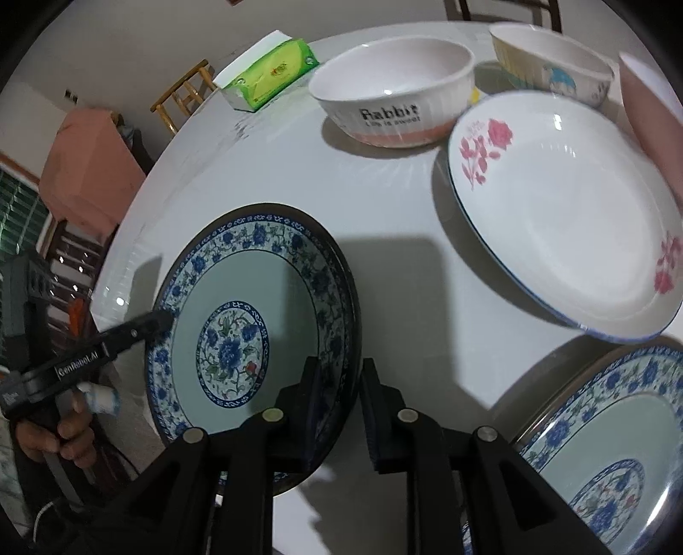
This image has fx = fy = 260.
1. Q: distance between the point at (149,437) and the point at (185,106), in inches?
58.7 inches
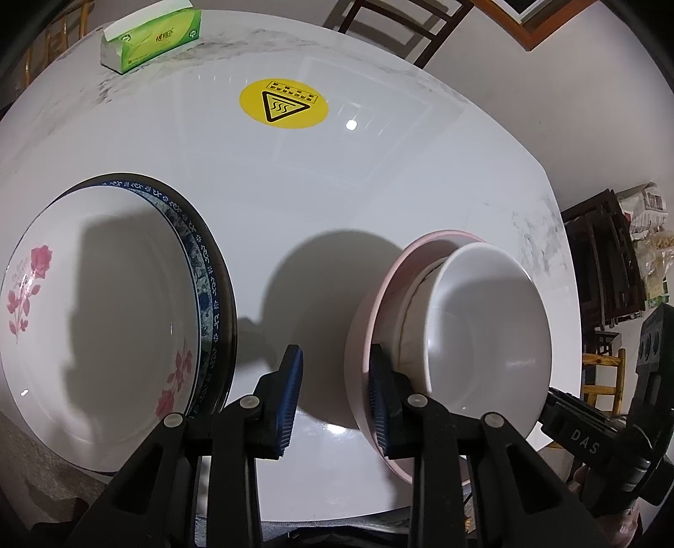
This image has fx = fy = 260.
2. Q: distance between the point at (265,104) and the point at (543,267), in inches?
18.9 inches
